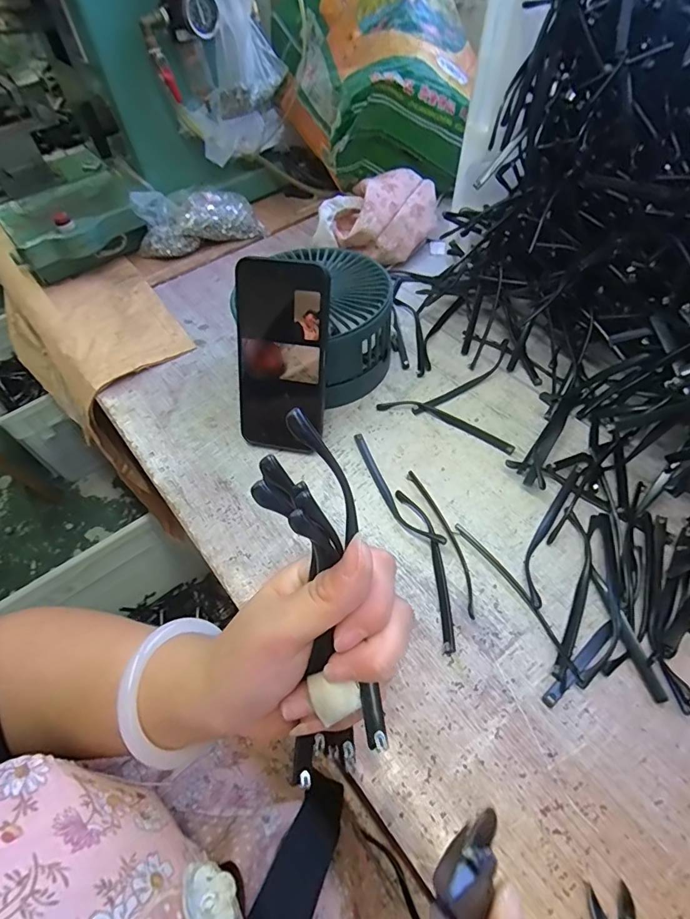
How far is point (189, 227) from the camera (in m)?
0.618
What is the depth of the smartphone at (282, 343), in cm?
40.5
